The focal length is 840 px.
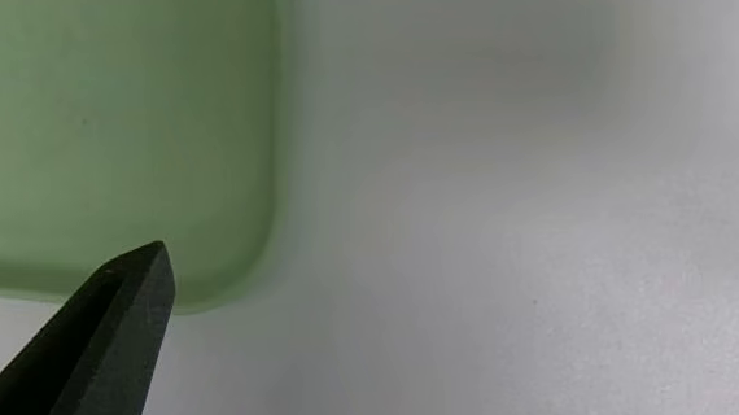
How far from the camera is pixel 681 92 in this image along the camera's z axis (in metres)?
0.211

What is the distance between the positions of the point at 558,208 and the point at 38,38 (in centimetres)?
14.6

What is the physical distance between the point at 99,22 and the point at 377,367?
120 millimetres

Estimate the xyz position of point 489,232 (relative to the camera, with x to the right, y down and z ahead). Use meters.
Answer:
(0.033, 0.007, 0.227)

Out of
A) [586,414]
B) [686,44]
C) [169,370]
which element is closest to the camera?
[686,44]

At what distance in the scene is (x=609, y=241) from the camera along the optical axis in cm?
22.1

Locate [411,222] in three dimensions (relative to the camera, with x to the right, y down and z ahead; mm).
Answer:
(12, 5, 231)

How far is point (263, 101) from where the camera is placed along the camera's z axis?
0.230 meters

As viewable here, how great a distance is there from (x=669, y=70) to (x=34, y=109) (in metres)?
0.170

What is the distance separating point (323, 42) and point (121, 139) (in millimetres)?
63

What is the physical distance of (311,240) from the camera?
237 mm

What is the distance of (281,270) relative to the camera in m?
0.240

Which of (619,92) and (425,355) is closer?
(619,92)

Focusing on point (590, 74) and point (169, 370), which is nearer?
point (590, 74)

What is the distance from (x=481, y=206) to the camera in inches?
8.90

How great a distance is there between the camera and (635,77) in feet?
0.696

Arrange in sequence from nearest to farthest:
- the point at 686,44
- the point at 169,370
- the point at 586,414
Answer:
1. the point at 686,44
2. the point at 586,414
3. the point at 169,370

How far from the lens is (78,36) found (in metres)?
0.235

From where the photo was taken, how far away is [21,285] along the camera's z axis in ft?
0.836

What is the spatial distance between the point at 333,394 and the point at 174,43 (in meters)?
0.107

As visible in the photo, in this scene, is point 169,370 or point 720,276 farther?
point 169,370

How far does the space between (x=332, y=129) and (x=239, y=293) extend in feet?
0.181

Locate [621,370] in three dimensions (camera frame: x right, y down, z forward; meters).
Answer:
(0.071, 0.045, 0.228)
